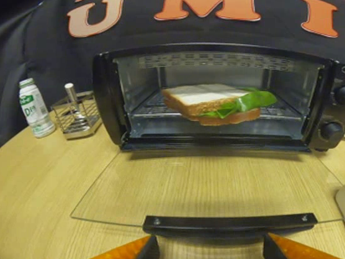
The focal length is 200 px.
> How far off is the sandwich located at x=215, y=103 from whoever took this picture?
A) 19 in
B) 40 in
C) 5 in
D) 9 in
D
> Hey, which is nearer the camera, the black toaster oven located at x=336, y=105 or the spot at pixel x=103, y=137?
A) the spot at pixel x=103, y=137
B) the black toaster oven located at x=336, y=105
B
> Looking at this photo, what's the depth of the spot at pixel x=66, y=186?
A) 20 in
B) 38 in
C) 11 in
C
> Depth estimate for the spot at pixel x=257, y=40, please.
A) 23 in
B) 46 in
A
